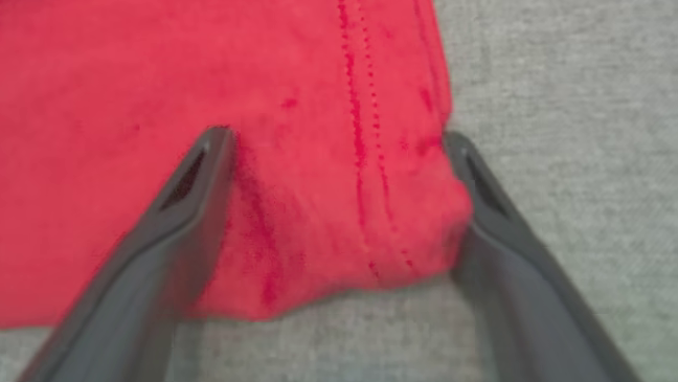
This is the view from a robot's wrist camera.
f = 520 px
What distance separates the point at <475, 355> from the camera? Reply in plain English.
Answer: Depth: 0.083 m.
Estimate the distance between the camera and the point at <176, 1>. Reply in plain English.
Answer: Estimated at 0.116 m.
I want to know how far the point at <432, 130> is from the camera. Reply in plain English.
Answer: About 0.097 m.
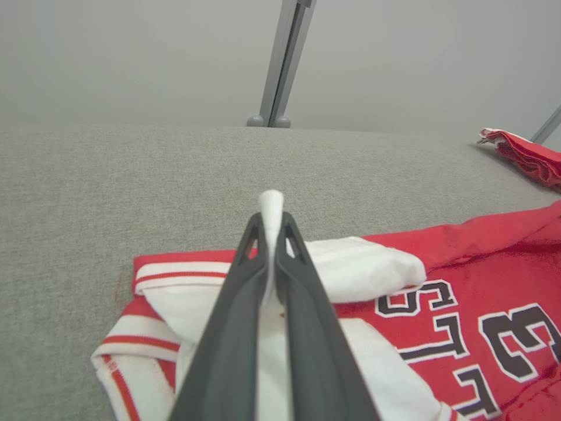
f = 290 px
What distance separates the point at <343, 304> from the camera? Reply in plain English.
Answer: Depth: 0.184 m.
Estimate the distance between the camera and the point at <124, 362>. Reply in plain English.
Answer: Estimated at 0.138 m.
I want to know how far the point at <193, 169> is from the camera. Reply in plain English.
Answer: About 0.263 m.
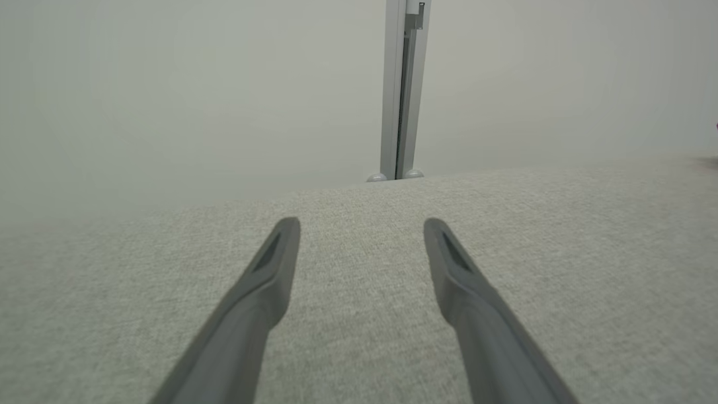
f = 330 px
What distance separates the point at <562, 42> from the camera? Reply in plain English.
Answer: Depth: 0.546 m.
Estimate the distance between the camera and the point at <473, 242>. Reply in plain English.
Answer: Estimated at 0.169 m.
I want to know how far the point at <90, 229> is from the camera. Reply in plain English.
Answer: About 0.200 m.
